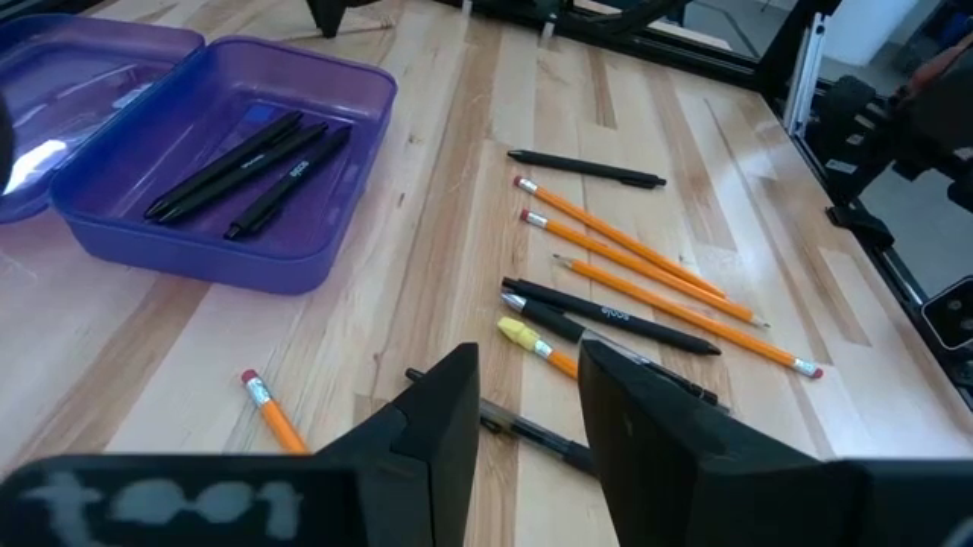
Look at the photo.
is it lined up with the orange pencil near (x=596, y=274) within 0.05 m or not
Answer yes or no.

No.

Homework: given the wrist camera view, must the robot's hand move up or down to point directly at the black pen near (x=282, y=128)?

Up.

What's the remaining forward stroke to the black pen near (x=282, y=128) in metres?

0.267 m.

How much more forward travel do the fingers need to be level with the orange pencil near (x=596, y=274) in metres?

0.218 m.

